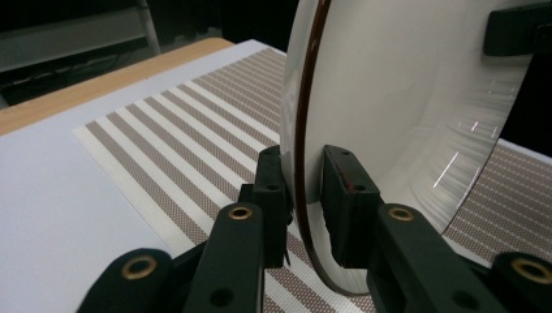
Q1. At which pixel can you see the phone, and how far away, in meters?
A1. Not in the image

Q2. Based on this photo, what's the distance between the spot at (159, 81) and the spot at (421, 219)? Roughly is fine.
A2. Roughly 0.37 metres

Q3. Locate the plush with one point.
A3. Plush not found

